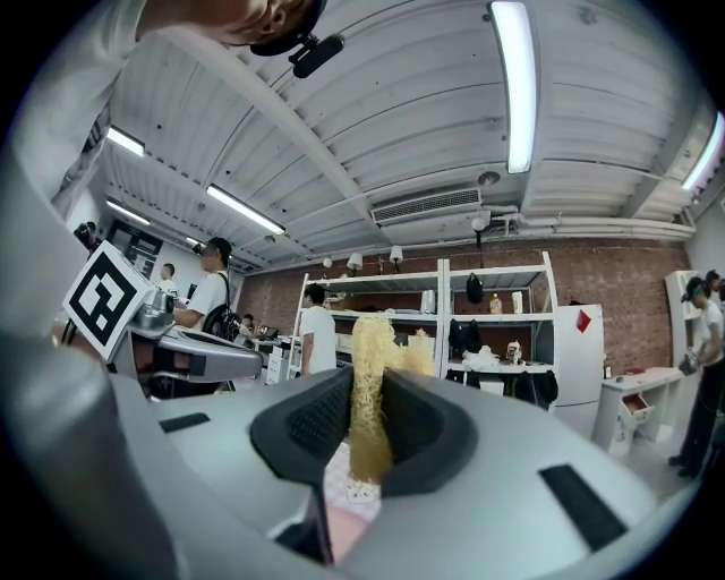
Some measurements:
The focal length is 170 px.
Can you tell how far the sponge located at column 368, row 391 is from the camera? 9 cm
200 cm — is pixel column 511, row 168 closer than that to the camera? yes
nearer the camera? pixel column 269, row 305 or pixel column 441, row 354 pixel column 441, row 354
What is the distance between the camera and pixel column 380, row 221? 205 cm
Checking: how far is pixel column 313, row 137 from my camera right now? 124 cm
